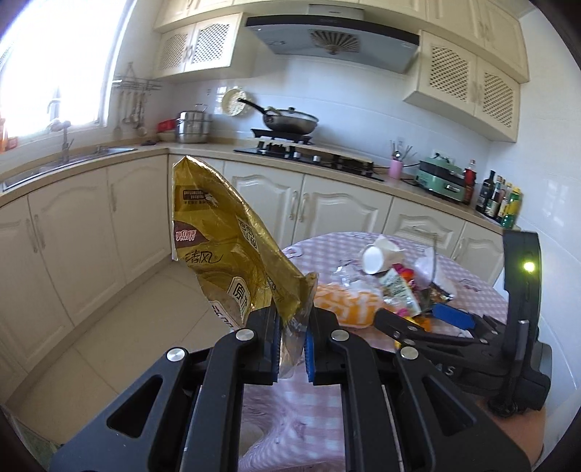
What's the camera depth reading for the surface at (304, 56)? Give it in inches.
46.9
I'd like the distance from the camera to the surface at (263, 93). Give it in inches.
53.8
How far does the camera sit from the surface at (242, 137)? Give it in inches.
60.1
